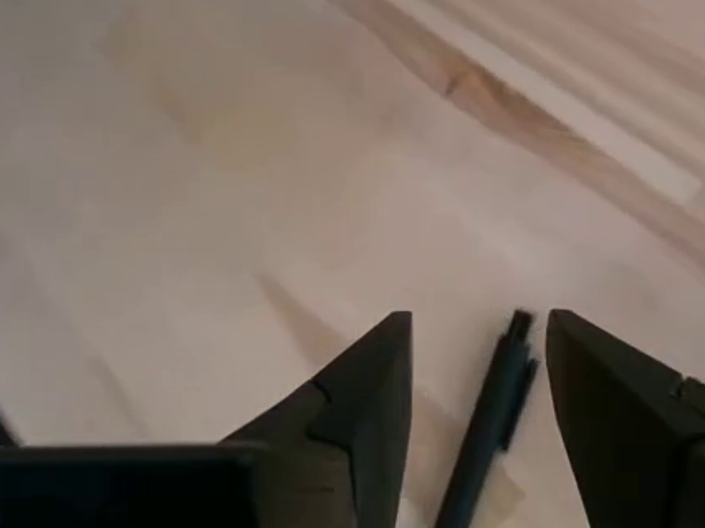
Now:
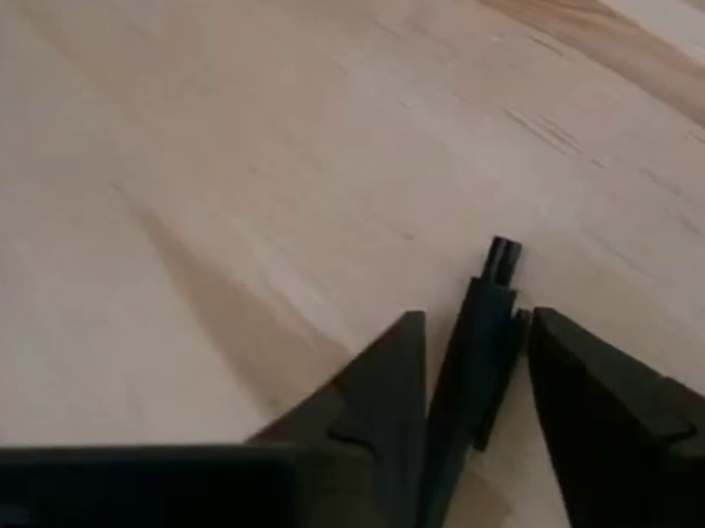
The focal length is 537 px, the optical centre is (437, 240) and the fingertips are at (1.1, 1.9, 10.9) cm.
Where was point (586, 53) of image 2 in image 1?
[581, 180]
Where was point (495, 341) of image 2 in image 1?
[516, 381]
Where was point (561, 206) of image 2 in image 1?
[563, 281]
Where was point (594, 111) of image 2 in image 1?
[587, 218]
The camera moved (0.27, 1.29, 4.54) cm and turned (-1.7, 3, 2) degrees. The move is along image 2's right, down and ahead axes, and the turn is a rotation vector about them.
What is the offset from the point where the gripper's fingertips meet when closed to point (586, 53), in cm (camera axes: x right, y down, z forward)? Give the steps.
Same point in image 1: (581, 180)
Lens distortion: small
Without the rotation = (581, 180) rotated by (1.7, -3, -2) degrees = (549, 160)
Shift in y = 160 - 53 = 107 px
Pixels from centre = 160 - 240 = -80 px
Depth = (focal length * move down - pixels from centre * move ahead) / shift = (537 * 1.29 - (-80) * 4.54) / 107 = (692.73 - (-363.2)) / 107 = 1055.93 / 107 = 9.9 cm
Right of the camera = (x - centre x) * depth / focal length = (586 - 437) * 9.9 / 537 = 2.7 cm
Down from the camera = (y - centre y) * depth / focal length = (53 - 240) * 9.9 / 537 = -3.4 cm
From the fingertips = (right, down, depth) - fingertips = (2.7, -3.4, 9.9) - (1.1, 1.9, 10.9) = (1.6, -5.3, -1.0) cm
Between the fingers? no
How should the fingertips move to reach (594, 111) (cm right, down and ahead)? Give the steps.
Same point in image 1: (587, 218)
Lens distortion: small
Without the rotation = (587, 218) rotated by (1.7, -3, -2) degrees = (556, 198)
Shift in y = 198 - 111 = 87 px
Pixels from centre = 198 - 240 = -42 px
Depth = (focal length * move down - pixels from centre * move ahead) / shift = (537 * 1.29 - (-42) * 4.54) / 87 = (692.73 - (-190.68)) / 87 = 883.41 / 87 = 10.2 cm
Right of the camera = (x - centre x) * depth / focal length = (594 - 437) * 10.2 / 537 = 3.0 cm
Down from the camera = (y - centre y) * depth / focal length = (111 - 240) * 10.2 / 537 = -2.5 cm
From the fingertips = (right, down, depth) - fingertips = (3.0, -2.5, 10.2) - (1.1, 1.9, 10.9) = (1.9, -4.4, -0.7) cm
Between the fingers? no
